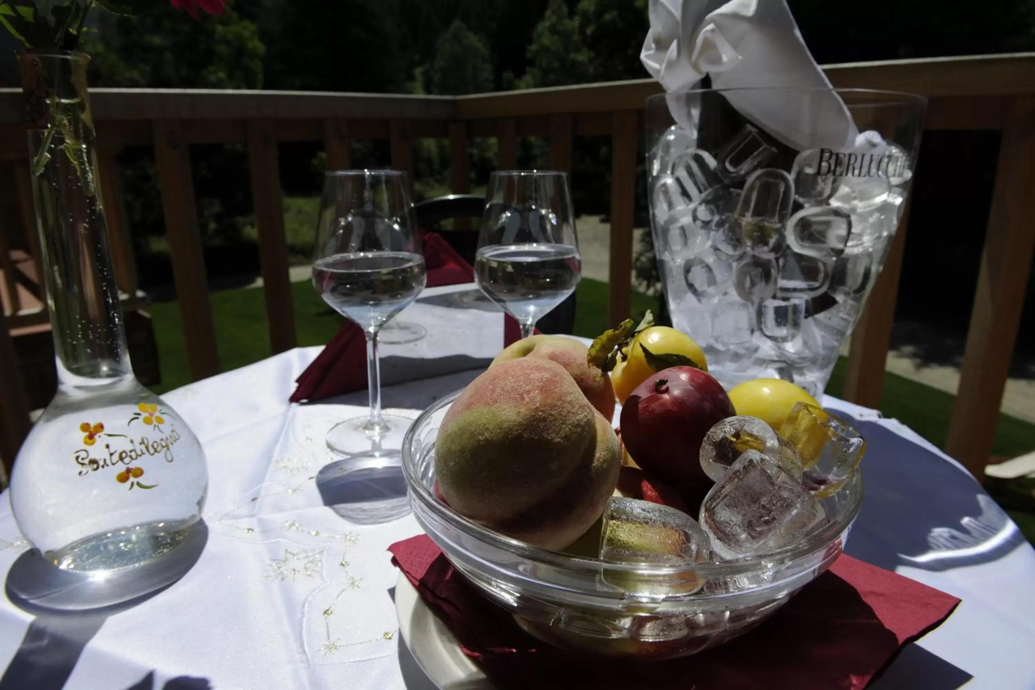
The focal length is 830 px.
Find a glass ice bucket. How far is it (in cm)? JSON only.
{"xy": [776, 217], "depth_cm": 58.4}
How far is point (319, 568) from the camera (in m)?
0.46
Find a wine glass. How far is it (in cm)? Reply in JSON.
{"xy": [368, 282], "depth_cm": 56.0}
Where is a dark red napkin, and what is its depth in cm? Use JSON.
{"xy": [352, 338], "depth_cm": 68.8}
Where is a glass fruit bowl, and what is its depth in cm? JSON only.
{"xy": [617, 589], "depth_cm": 33.3}
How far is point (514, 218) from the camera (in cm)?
61.4
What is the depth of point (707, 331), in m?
0.66
